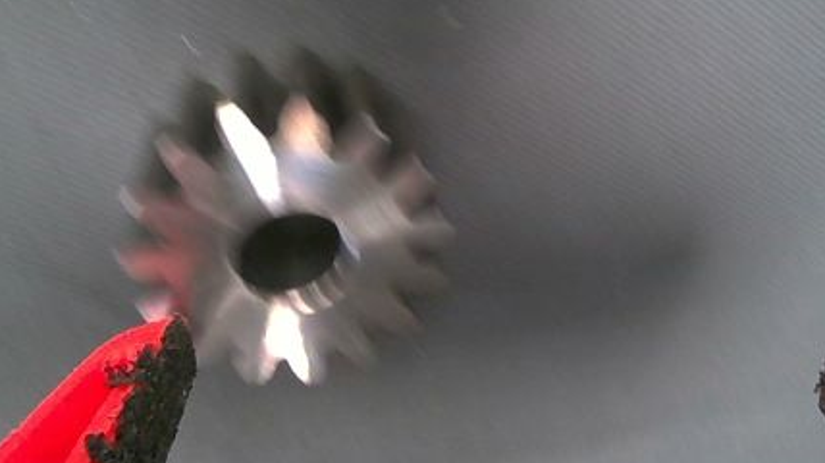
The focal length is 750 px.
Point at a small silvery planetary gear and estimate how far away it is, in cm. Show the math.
Location: (293, 230)
Endpoints: (186, 97), (366, 362)
Size in pixels = √((366 - 186)² + (362 - 97)²) = 320 px
Real size ≈ 4.7 cm
Distance = focal length · real size / size in pixels = 750 · 4.7 / 320 = 11.0 cm
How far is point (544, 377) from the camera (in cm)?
15.1
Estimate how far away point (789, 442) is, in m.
0.18
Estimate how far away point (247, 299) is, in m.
0.10
